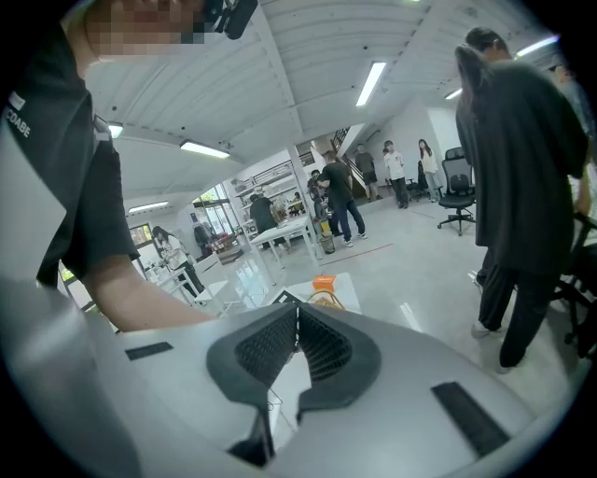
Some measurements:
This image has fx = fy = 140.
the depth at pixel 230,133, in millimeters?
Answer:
The camera is 2277 mm from pixel 230,133.
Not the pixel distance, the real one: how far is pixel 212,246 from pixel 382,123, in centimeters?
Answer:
They're about 743.0 cm apart.
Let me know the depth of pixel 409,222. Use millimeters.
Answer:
Somewhere near 2262 mm.
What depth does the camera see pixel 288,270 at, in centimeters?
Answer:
Roughly 233.1 cm from the viewpoint.
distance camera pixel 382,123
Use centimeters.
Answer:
It's about 350.8 cm away.
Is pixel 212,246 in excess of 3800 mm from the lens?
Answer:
Yes
